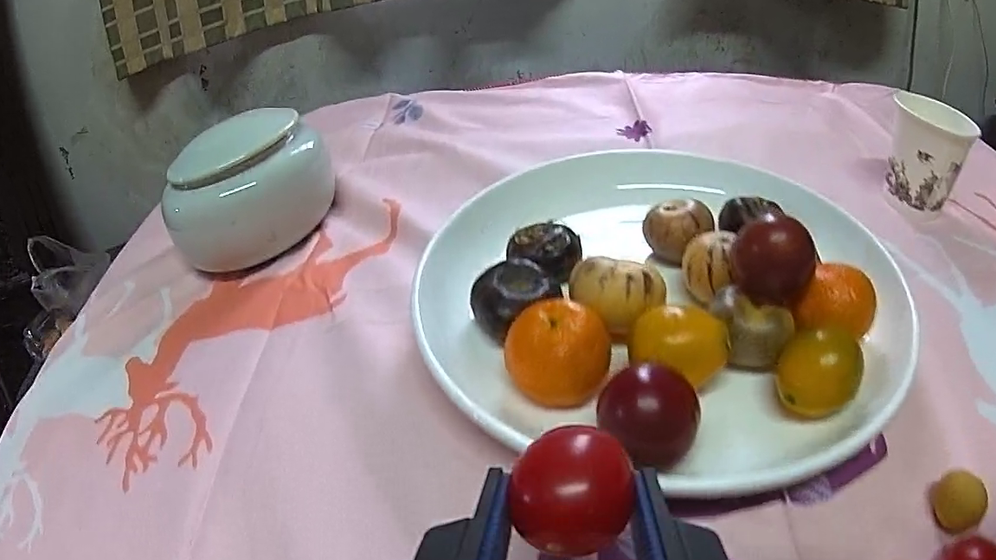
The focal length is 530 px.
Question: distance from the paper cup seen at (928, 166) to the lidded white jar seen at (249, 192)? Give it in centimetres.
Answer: Around 47 centimetres.

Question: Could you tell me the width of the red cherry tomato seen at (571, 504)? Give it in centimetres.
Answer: I'd estimate 3 centimetres.

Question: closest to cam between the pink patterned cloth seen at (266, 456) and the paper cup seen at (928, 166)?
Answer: The pink patterned cloth sits closer.

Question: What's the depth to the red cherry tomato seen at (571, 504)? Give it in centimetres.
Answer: 11 centimetres from the camera.

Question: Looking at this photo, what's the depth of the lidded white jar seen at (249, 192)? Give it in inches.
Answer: About 11 inches from the camera.

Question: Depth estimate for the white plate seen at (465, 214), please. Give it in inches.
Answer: About 12 inches.

